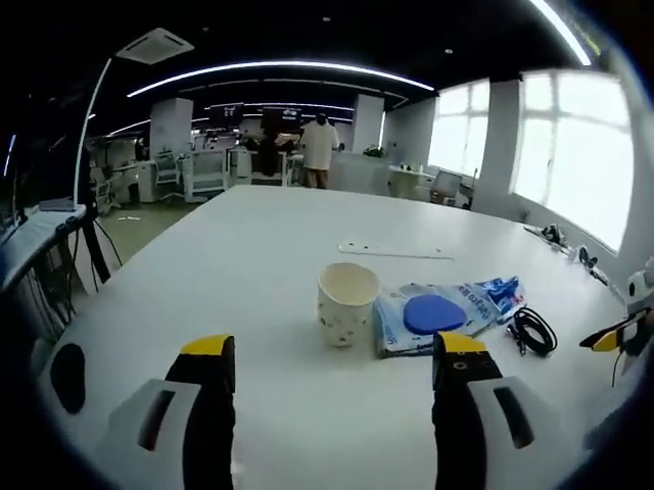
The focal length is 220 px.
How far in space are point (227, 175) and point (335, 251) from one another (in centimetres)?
235.2

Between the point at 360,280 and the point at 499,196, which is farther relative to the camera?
the point at 499,196

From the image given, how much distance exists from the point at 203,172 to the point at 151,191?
163.2 centimetres

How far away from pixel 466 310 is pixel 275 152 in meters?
2.329

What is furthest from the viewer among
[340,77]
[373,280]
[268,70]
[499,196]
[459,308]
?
[340,77]

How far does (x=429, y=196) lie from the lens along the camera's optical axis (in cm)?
289.3

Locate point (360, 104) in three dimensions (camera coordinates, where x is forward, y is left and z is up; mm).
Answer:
(4993, -706, 3765)

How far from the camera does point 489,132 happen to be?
87.60 inches

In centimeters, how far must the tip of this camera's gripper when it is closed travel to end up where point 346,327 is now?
8.8

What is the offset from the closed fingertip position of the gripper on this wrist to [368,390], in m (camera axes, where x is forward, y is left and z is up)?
(0.054, -0.037, -0.098)

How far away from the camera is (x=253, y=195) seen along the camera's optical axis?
0.773 meters

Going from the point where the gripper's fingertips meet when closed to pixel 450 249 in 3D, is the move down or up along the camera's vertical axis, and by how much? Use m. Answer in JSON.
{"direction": "up", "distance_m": 0.032}

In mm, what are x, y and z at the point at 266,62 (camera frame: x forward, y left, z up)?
(2833, 1274, 3368)

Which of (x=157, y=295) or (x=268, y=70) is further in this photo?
(x=268, y=70)

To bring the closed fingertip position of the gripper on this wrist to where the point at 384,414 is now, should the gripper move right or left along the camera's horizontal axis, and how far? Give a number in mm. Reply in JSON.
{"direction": "right", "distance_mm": 50}

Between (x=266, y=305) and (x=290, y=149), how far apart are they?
2.324 metres

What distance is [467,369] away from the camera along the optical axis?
0.202ft

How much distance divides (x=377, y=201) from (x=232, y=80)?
5497 mm

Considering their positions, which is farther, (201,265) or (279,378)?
(201,265)

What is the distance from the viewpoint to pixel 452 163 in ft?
10.975

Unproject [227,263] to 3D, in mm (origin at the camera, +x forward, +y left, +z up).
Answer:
(350, 190, -38)

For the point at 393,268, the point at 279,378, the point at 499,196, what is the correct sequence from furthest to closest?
the point at 499,196 → the point at 393,268 → the point at 279,378

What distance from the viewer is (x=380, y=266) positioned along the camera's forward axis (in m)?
0.407

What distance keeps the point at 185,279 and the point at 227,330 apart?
0.461ft

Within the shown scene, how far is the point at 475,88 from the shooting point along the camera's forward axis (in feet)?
7.702

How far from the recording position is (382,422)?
144 millimetres

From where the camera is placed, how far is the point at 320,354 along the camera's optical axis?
0.216 m
